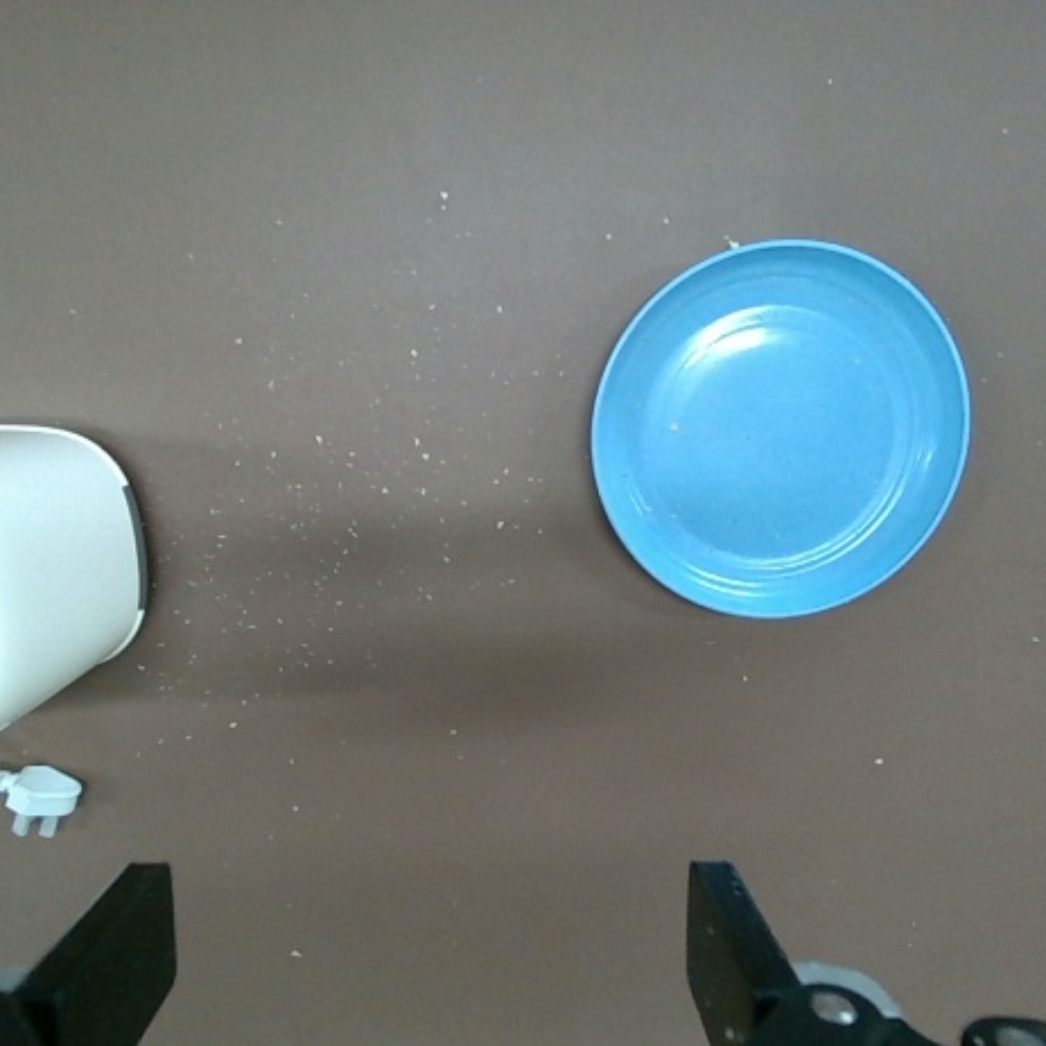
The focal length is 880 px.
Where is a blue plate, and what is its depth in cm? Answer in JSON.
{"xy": [780, 419], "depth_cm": 47.6}
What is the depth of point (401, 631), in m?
0.508
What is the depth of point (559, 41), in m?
0.444
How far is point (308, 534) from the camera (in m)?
0.496
